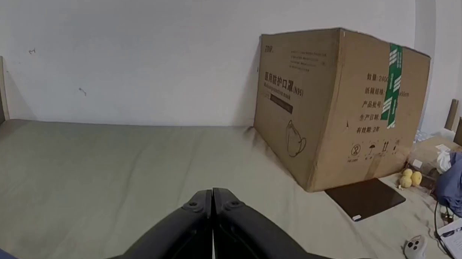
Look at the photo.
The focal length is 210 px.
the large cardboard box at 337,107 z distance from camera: 52.5 centimetres.
